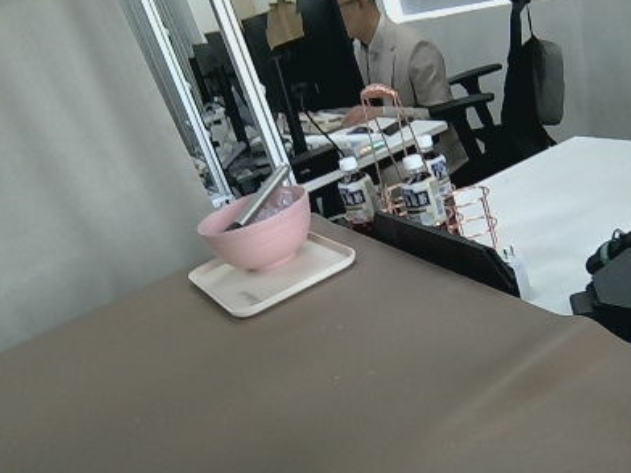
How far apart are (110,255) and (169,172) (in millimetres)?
264

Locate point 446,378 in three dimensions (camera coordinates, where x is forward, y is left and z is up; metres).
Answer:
(0.772, -0.138, -0.151)

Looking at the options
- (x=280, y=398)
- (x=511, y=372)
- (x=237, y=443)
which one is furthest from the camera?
(x=280, y=398)

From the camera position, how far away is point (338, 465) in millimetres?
699

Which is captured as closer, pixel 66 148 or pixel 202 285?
pixel 202 285

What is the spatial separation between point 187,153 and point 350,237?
872 millimetres

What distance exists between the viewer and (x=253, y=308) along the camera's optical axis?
113.1cm

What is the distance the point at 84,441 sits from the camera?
933 mm

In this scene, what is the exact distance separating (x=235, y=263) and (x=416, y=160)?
0.345 m

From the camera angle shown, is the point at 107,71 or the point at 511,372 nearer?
the point at 511,372

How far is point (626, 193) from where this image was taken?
1314mm

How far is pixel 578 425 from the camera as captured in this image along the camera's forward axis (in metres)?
0.625

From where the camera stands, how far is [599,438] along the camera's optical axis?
600 millimetres

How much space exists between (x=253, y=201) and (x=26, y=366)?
458 mm

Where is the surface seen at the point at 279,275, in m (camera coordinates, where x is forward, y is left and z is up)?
(1.221, 0.058, -0.065)

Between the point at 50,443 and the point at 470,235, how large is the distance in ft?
2.436

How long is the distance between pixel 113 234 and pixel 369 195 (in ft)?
2.998

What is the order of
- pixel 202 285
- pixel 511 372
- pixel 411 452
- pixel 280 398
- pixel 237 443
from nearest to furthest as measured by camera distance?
pixel 411 452 → pixel 511 372 → pixel 237 443 → pixel 280 398 → pixel 202 285

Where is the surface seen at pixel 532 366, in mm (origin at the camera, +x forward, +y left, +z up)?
(735, -220, -132)

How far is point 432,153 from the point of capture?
1.247 meters

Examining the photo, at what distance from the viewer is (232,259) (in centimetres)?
125.6

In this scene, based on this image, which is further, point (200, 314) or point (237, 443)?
point (200, 314)

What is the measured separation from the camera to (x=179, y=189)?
6.699ft
